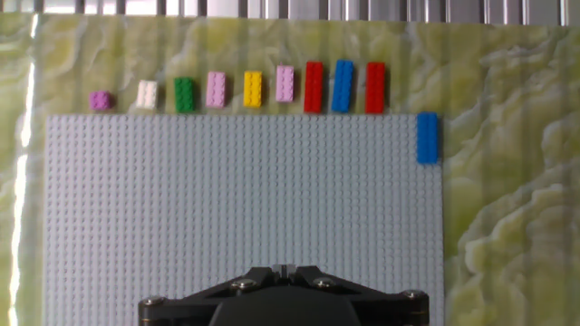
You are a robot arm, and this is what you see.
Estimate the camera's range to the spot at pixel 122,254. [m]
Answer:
0.375 m
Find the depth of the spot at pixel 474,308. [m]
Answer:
0.382 m
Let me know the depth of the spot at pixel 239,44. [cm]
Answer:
38.6 cm
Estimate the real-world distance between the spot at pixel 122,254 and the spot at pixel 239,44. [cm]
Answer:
22.1 cm
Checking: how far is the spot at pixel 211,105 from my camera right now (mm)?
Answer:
376 mm
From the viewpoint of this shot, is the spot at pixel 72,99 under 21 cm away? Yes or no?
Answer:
no
